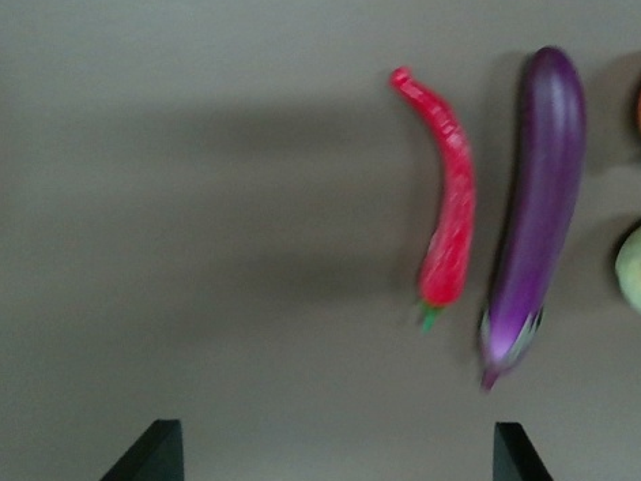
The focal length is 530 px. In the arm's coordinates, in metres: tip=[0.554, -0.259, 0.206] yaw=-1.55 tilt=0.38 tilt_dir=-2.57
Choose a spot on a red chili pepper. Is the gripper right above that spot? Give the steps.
Red chili pepper: pixel (445, 262)
Where the gripper would land: (293, 209)
Offset right in the picture ≈ 0.094 m
Offset up in the picture ≈ -0.035 m
Picture right, in the arm's axes = (cos(yaw), sin(yaw)) = (cos(-1.55), sin(-1.55)) = (0.021, -1.000)
Picture up, in the arm's axes = (-sin(yaw), cos(yaw)) = (1.000, 0.021)
Move = offset right × picture right + offset up × picture up = 0.094 × (0.021, -1.000) + (-0.035) × (1.000, 0.021) = (-0.033, -0.095) m
Goal = tip + move = (0.554, -0.259) + (-0.033, -0.095) = (0.521, -0.354) m
Length of the move = √((-0.033)² + (-0.095)²) = 0.101 m
Lined up (within 0.02 m)? 0.101 ≥ 0.02, so no
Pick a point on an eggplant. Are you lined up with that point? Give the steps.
Eggplant: pixel (551, 149)
Where the gripper would land: (293, 209)
Offset right in the picture ≈ 0.161 m
Offset up in the picture ≈ 0.038 m
Picture right, in the arm's axes = (cos(yaw), sin(yaw)) = (cos(-1.55), sin(-1.55)) = (0.021, -1.000)
Picture up, in the arm's axes = (-sin(yaw), cos(yaw)) = (1.000, 0.021)
Move = offset right × picture right + offset up × picture up = 0.161 × (0.021, -1.000) + 0.038 × (1.000, 0.021) = (0.041, -0.160) m
Goal = tip + move = (0.554, -0.259) + (0.041, -0.160) = (0.595, -0.419) m
Length of the move = √(0.041² + (-0.160)²) = 0.165 m
Lined up (within 0.02 m)? 0.165 ≥ 0.02, so no
